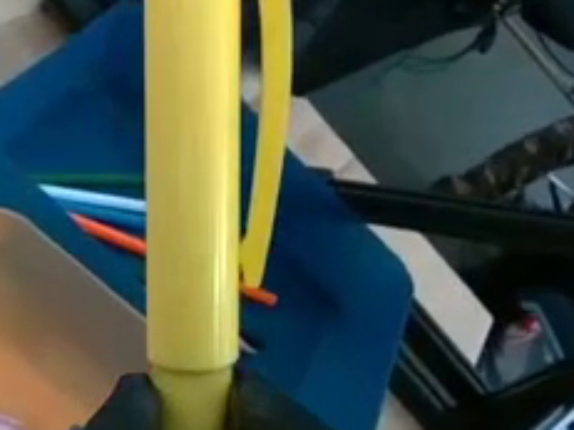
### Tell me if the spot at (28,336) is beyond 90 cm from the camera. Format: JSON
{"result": false}

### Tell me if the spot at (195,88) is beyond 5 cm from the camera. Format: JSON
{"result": true}

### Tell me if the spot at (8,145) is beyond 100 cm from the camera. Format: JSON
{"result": false}

